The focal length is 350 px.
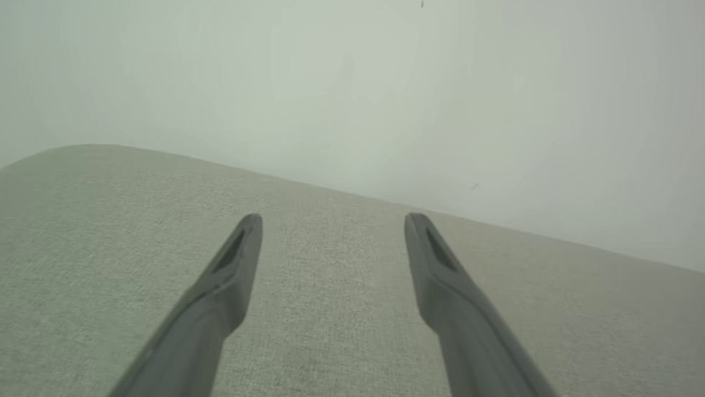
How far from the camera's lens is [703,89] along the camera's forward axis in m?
0.585

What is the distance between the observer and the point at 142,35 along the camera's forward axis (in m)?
0.507

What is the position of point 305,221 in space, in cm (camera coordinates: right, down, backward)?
(-4.7, 2.3, -35.3)

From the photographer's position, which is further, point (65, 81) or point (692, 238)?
point (692, 238)

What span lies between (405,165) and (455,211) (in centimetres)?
13.2

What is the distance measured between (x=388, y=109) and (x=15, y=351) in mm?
524

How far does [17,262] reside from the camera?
0.733ft

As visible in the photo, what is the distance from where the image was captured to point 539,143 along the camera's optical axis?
61.1 centimetres

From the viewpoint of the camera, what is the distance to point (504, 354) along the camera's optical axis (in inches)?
2.51

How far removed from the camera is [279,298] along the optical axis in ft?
0.817

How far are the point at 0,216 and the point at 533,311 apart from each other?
464 mm

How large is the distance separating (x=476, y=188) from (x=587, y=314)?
33.3 cm

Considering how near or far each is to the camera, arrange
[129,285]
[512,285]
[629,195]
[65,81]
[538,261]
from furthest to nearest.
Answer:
[629,195]
[65,81]
[538,261]
[512,285]
[129,285]

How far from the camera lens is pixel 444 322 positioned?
0.078 m

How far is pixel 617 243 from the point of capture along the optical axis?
0.699m

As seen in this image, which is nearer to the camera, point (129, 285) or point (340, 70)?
point (129, 285)

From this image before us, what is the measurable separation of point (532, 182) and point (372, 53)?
0.358 m

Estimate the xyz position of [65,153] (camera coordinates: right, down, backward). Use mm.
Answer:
(-349, -56, -398)

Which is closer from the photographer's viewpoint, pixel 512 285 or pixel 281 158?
pixel 512 285

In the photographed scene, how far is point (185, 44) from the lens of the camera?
517mm

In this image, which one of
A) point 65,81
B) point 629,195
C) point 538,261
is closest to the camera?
point 538,261

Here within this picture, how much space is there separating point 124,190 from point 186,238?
10.8cm

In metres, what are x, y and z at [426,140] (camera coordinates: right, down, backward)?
(0.123, -0.097, -0.599)
